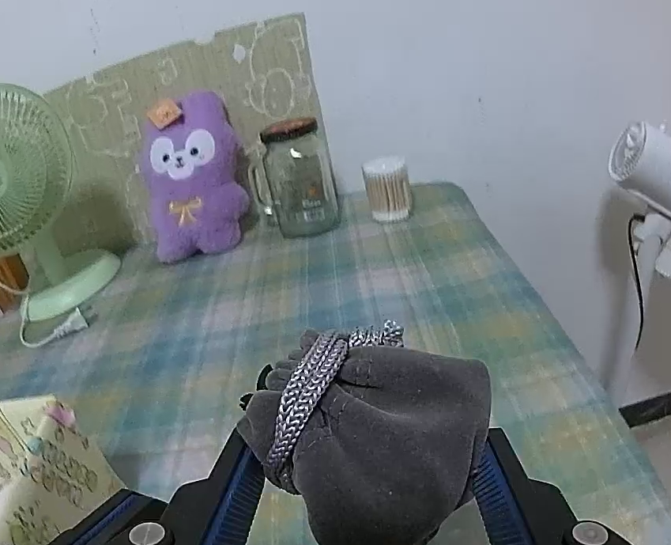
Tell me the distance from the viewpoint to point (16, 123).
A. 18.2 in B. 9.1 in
A
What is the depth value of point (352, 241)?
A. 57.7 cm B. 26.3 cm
A
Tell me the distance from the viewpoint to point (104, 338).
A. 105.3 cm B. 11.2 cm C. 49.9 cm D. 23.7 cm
C
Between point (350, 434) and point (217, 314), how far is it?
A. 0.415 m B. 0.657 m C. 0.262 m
A
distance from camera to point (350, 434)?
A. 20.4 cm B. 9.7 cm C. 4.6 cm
B
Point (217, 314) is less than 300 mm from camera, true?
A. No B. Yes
A
